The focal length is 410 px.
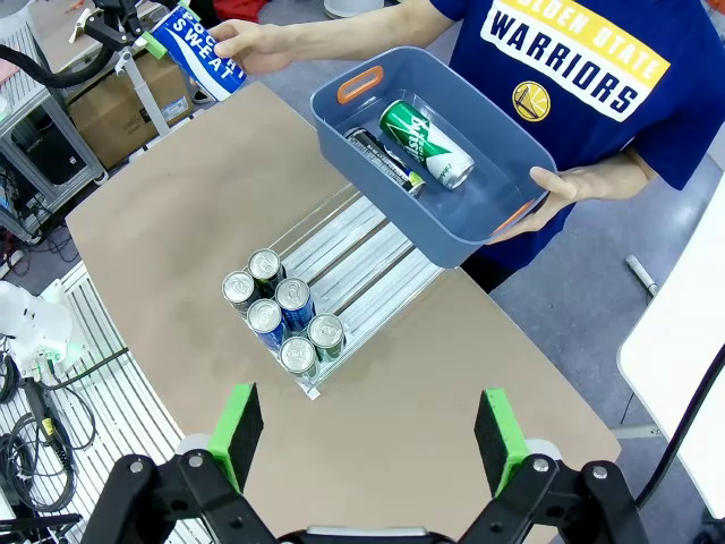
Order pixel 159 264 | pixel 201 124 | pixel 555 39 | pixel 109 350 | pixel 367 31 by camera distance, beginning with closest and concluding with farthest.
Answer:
pixel 555 39
pixel 367 31
pixel 159 264
pixel 109 350
pixel 201 124

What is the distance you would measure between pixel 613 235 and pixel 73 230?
2.290 m

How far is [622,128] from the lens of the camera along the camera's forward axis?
45.5cm

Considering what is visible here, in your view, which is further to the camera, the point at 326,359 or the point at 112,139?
the point at 112,139

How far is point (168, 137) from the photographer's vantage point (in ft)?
2.831

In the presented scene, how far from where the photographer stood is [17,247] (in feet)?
5.355

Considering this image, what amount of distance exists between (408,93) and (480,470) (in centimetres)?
63.5

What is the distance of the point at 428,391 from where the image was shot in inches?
27.28

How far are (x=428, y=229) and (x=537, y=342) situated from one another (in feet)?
4.721

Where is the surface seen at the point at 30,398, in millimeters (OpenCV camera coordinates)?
(-784, 271, 708)

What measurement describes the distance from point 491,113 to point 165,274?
2.134ft

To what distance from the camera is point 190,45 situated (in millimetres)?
396

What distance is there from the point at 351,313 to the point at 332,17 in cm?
232.1

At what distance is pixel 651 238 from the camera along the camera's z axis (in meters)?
1.886

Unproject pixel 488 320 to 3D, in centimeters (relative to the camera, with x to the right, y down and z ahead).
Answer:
(23.9, 6.9, 74.2)

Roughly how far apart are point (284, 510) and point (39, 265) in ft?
6.217

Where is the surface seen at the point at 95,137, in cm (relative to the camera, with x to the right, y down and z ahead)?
(-129.6, -71.1, 160.6)

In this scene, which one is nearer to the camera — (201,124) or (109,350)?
(109,350)

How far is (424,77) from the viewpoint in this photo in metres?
0.531

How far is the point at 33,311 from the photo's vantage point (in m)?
0.681

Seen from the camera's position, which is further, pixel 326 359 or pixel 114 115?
pixel 114 115

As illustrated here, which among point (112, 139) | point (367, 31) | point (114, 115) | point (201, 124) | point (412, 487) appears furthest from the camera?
point (112, 139)

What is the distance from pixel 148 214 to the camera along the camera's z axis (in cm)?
79.3
